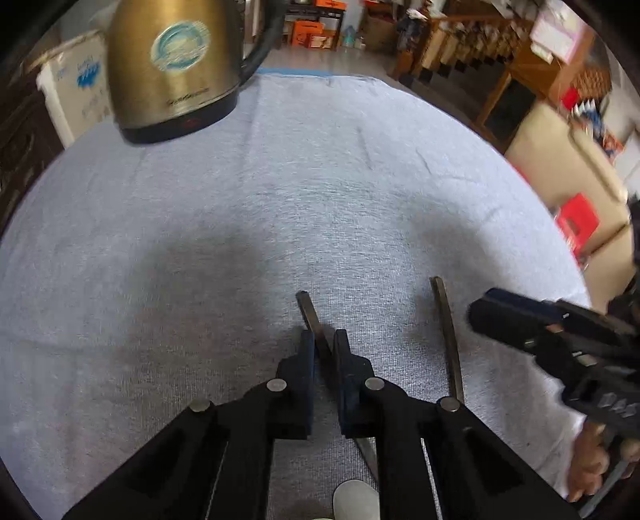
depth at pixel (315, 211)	6 inches
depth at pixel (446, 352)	5 inches
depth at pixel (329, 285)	6 inches
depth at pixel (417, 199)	7 inches
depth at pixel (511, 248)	8 inches
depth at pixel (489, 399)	5 inches
